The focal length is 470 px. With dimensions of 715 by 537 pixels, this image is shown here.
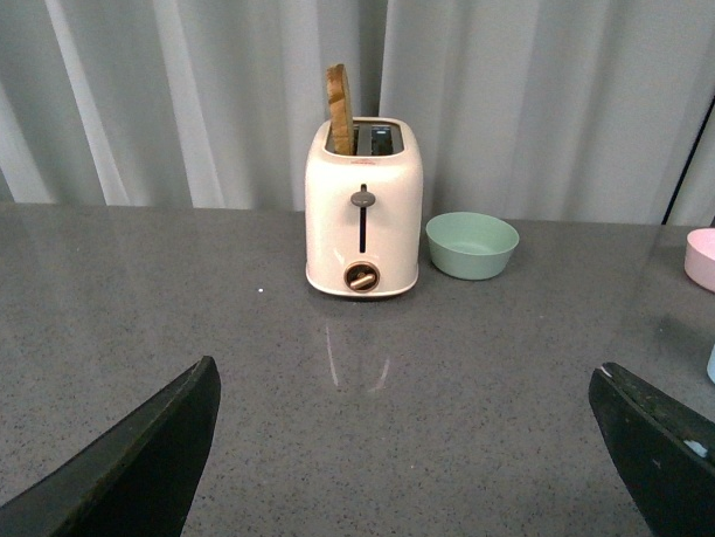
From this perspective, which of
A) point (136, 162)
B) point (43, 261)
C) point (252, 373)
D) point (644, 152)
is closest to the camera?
point (252, 373)

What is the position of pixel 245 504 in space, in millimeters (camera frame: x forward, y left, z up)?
(325, 79, -167)

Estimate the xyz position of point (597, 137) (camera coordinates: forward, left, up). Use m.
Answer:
(0.688, -0.356, 0.194)

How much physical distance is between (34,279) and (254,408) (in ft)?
1.273

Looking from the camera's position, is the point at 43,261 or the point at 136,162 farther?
the point at 136,162

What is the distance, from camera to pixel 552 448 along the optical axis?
370 millimetres

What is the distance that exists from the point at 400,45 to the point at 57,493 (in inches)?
25.47

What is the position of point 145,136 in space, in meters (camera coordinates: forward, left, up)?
(0.731, 0.332, 0.206)

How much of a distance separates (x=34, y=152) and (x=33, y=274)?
10.08 inches

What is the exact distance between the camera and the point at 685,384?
0.437m

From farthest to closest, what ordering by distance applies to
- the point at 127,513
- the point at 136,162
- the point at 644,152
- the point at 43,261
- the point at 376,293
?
1. the point at 136,162
2. the point at 644,152
3. the point at 43,261
4. the point at 376,293
5. the point at 127,513

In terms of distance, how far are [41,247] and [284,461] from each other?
1.741 feet

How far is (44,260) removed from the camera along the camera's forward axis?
2.075 ft

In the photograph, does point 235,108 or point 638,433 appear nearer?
point 638,433

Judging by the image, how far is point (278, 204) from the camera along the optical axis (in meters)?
0.791

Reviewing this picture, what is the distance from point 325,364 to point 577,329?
0.921 feet

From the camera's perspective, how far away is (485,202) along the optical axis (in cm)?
73.9

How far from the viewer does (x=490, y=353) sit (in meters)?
0.471

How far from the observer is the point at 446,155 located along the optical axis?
717 millimetres

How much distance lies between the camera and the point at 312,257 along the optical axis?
52.5 centimetres

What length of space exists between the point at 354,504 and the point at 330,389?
0.117 m

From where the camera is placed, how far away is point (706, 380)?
0.442m
